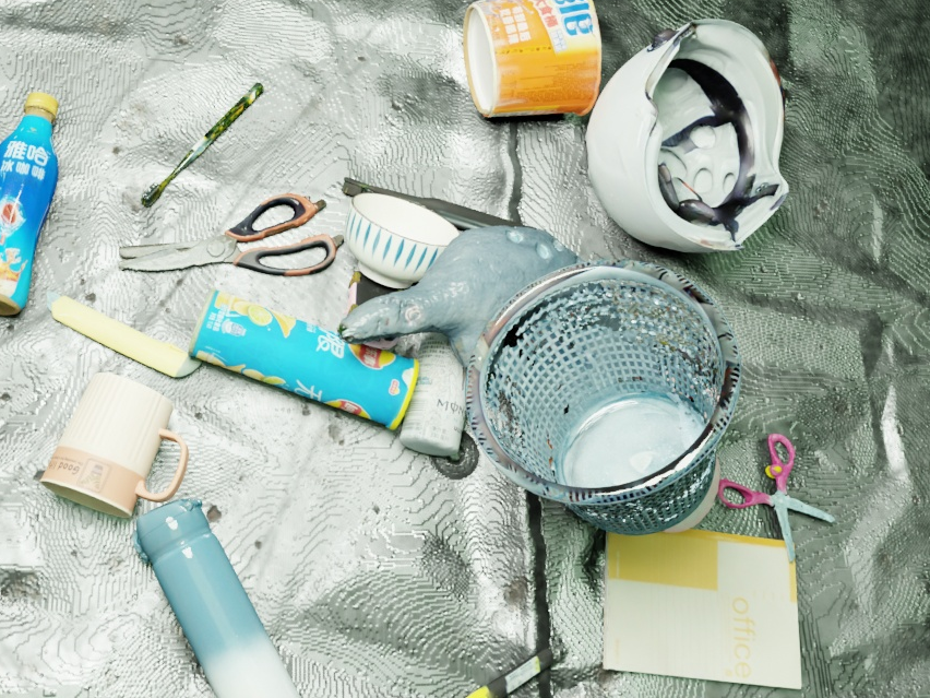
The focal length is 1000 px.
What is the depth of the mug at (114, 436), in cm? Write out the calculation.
Opposite edges: (155, 391), (95, 509)
True size parallel to the image plane ≈ 11.8 cm
Size in the image = √((155 - 95)² + (509 - 391)²) = 132 px
Depth = focal length × true size / size in the image = 1000 × 11.8 / 132 = 89.4 cm
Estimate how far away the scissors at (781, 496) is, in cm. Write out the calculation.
Opposite edges: (719, 480), (794, 560)
True size parallel to the image plane ≈ 11.3 cm
Size in the image = √((794 - 719)² + (560 - 480)²) = 110 px
Depth = focal length × true size / size in the image = 1000 × 11.3 / 110 = 102.7 cm
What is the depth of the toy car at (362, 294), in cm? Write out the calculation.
Opposite edges: (369, 279), (374, 348)
True size parallel to the image plane ≈ 6.7 cm
Size in the image = √((374 - 369)² + (348 - 279)²) = 69 px
Depth = focal length × true size / size in the image = 1000 × 6.7 / 69 = 97.1 cm
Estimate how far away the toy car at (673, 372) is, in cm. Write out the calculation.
Opposite edges: (635, 376), (721, 376)
True size parallel to the image plane ≈ 9.0 cm
Size in the image = 721 - 635 = 86 px
Depth = focal length × true size / size in the image = 1000 × 9.0 / 86 = 104.7 cm
